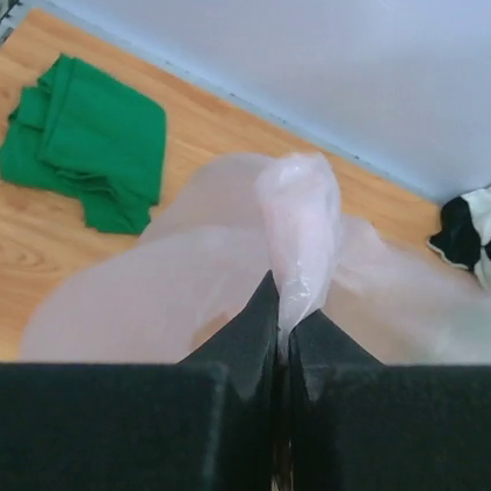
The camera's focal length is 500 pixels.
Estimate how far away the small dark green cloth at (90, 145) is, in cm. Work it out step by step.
Real span ≈ 17.6 cm
Endpoints: (18, 106), (160, 183)
Apparent span = √((160 - 18)² + (183 - 106)²) = 162 px
Depth = focal length × real span / apparent span = 500 × 17.6 / 162 = 54.3 cm
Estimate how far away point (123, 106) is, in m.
0.602
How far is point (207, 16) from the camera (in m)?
0.666
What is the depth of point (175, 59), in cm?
72.4
